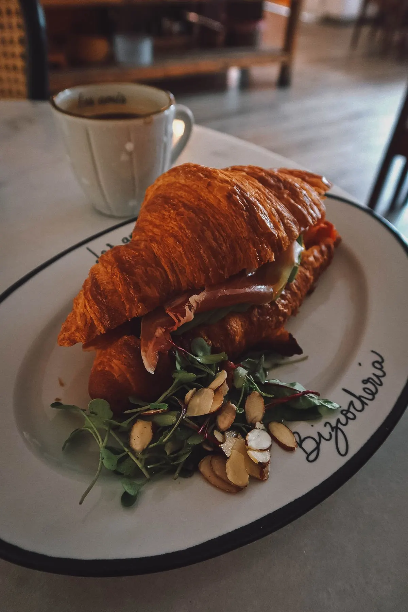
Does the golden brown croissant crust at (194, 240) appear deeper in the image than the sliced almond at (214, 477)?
yes
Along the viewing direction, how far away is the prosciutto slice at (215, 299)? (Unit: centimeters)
29.7 cm
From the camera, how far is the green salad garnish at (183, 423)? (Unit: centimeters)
25.9 cm
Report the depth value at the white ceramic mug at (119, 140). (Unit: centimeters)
34.2 cm
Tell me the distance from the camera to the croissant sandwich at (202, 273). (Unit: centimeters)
28.9 cm
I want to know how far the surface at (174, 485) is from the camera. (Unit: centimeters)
24.2 cm
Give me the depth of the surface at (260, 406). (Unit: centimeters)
26.5 cm
